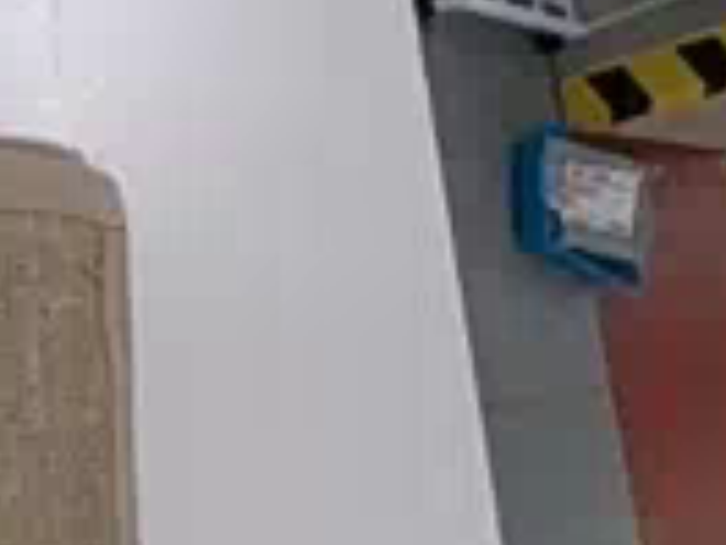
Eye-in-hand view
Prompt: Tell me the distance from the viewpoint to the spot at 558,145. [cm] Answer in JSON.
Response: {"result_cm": 201.4}

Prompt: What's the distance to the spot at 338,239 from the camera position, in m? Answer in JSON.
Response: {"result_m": 0.417}

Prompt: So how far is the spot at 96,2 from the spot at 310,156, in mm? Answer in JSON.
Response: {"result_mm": 93}

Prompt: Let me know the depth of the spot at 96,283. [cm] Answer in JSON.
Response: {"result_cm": 32.1}

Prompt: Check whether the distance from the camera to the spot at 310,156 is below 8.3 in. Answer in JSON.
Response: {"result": false}

